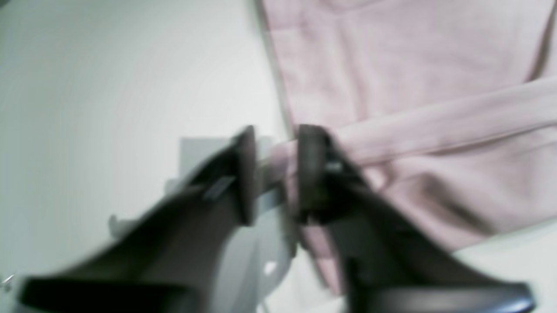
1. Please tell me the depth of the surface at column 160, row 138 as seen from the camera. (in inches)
8.0 in.
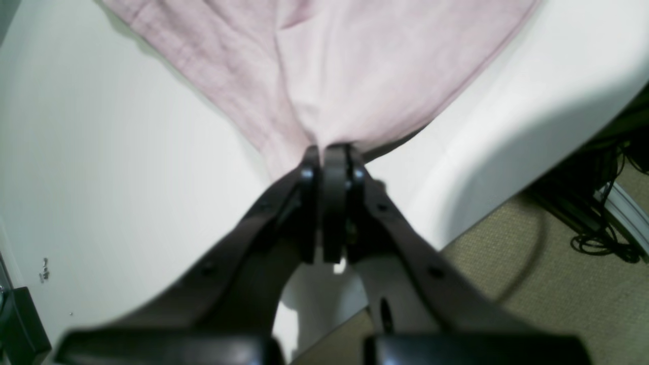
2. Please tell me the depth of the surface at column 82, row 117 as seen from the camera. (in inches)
10.4 in.
